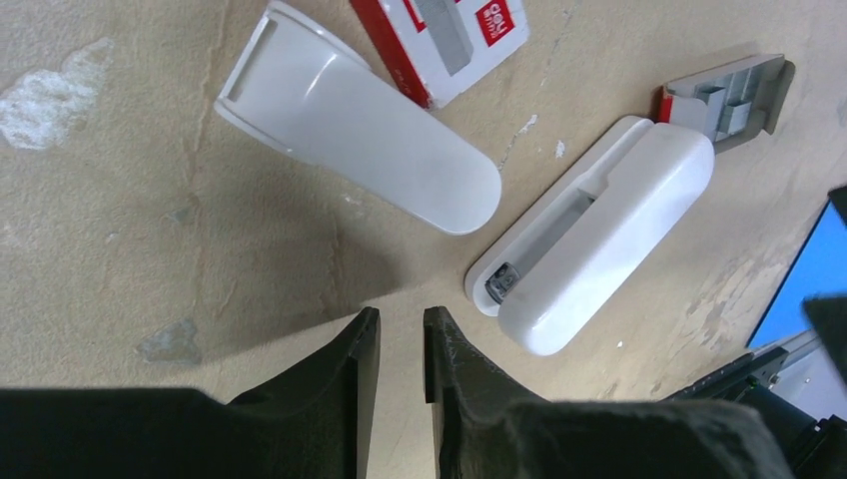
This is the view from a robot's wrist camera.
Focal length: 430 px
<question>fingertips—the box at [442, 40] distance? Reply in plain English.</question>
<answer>I'd put it at 87 mm.</answer>
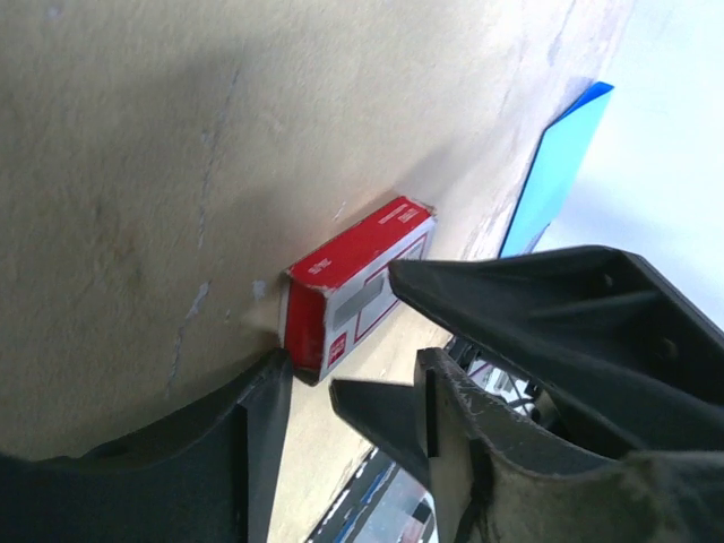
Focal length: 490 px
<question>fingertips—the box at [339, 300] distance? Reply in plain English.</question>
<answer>I'd put it at 21 mm.</answer>
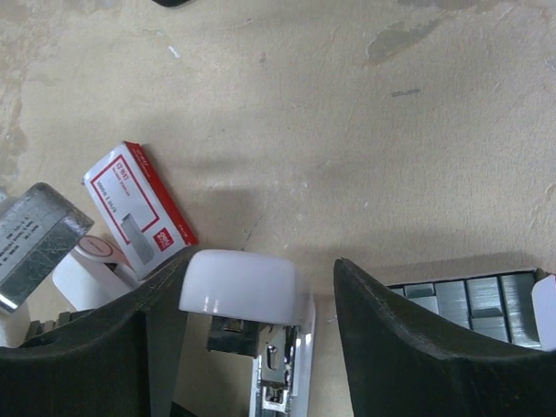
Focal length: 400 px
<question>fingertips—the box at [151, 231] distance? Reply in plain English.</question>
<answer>I'd put it at 88 mm.</answer>
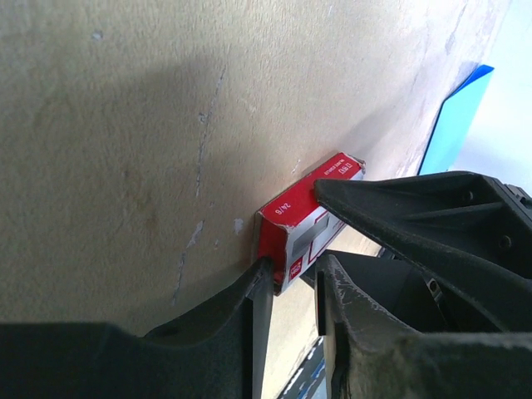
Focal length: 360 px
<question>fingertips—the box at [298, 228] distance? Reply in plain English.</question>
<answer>I'd put it at 16 mm.</answer>
